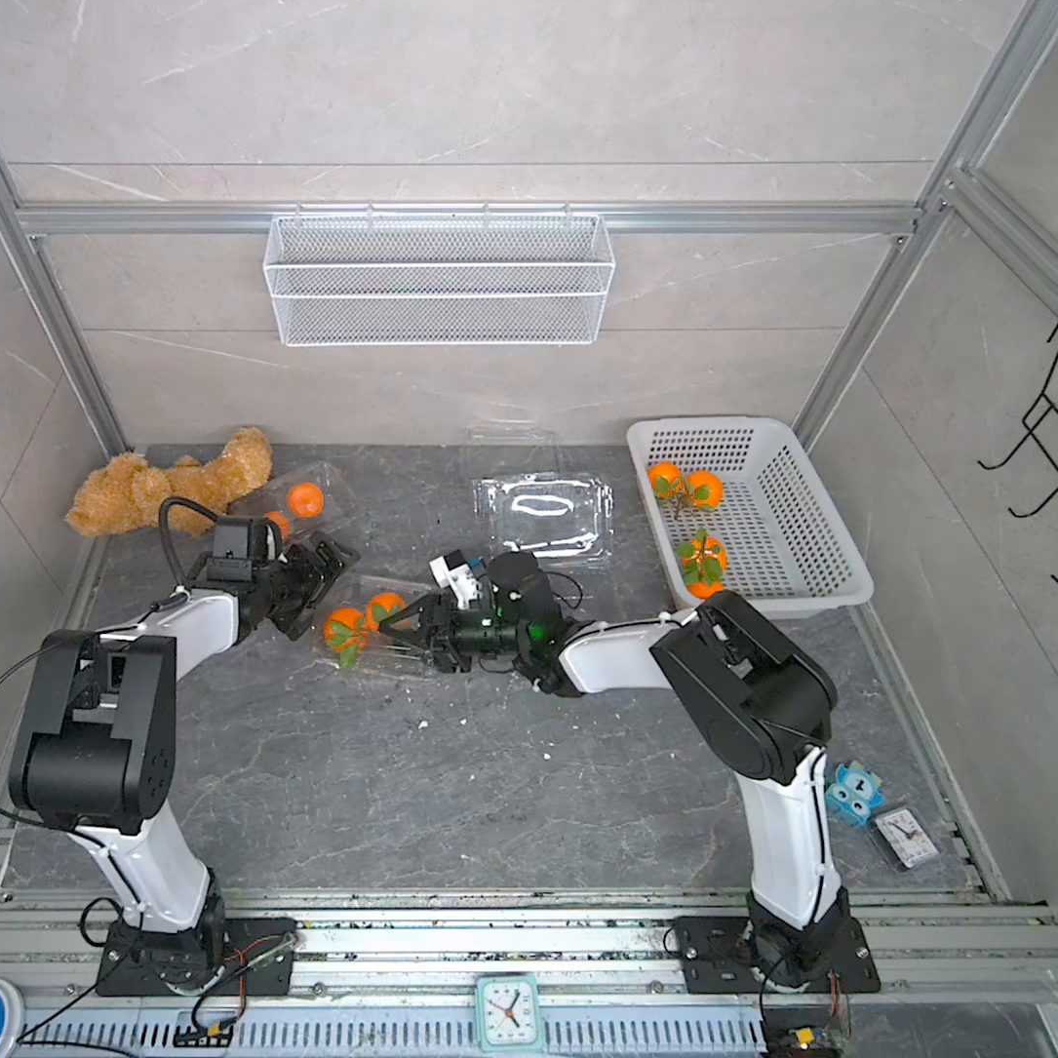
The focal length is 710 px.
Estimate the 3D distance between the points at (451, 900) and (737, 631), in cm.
46.8
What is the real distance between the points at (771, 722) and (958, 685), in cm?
58.2
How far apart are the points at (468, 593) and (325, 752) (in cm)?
27.0
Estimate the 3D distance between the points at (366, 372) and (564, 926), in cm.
81.7
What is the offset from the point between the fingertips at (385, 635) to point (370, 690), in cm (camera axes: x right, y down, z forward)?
-2.3, 8.2, 4.2
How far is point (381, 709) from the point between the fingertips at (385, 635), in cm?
10.5
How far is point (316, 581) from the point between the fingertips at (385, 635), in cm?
11.7
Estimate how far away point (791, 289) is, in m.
1.04
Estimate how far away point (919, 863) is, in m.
0.80
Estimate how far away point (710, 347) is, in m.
1.11
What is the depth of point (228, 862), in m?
0.82
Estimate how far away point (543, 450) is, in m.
1.24
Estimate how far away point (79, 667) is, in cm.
50.7
